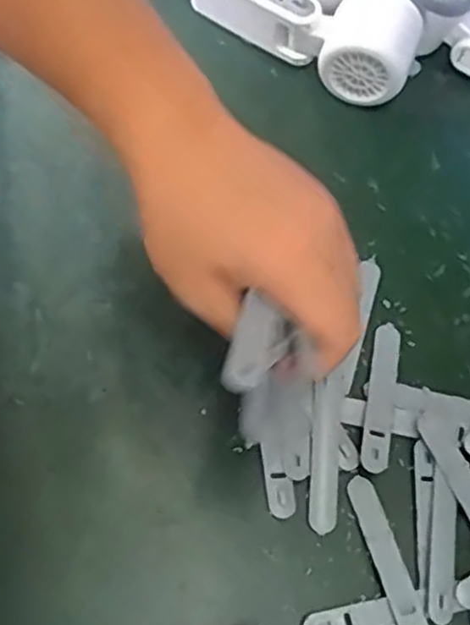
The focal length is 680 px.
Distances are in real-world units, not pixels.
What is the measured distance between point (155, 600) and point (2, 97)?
0.347 metres

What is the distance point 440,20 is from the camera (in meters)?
0.499

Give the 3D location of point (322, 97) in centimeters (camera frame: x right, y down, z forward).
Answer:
(6.0, -14.9, 50.8)

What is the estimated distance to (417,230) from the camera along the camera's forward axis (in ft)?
1.525

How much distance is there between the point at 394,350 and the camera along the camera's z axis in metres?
0.417

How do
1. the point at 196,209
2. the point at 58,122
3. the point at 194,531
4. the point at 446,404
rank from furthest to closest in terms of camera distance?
1. the point at 58,122
2. the point at 446,404
3. the point at 194,531
4. the point at 196,209

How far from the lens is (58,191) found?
0.443m

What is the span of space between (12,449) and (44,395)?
0.036m

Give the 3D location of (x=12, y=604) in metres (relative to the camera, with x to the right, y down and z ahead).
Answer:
(-0.113, 0.148, 0.323)

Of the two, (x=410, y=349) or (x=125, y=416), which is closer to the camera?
(x=125, y=416)

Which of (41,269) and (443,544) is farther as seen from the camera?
(41,269)

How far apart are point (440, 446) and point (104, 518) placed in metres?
0.191

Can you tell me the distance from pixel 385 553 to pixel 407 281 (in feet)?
0.573

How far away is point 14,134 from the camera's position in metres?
0.462

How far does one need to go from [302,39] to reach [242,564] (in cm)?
34.8

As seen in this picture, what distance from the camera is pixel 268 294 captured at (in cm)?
31.4

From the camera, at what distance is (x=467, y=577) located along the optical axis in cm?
35.2

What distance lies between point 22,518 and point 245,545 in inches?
4.71

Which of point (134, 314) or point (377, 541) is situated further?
point (134, 314)

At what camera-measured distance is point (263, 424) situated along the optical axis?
0.380 meters

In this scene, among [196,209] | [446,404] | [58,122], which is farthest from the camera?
[58,122]

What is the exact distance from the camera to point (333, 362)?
31.5cm

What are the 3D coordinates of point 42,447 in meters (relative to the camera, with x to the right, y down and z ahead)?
(-0.107, 0.075, 0.365)
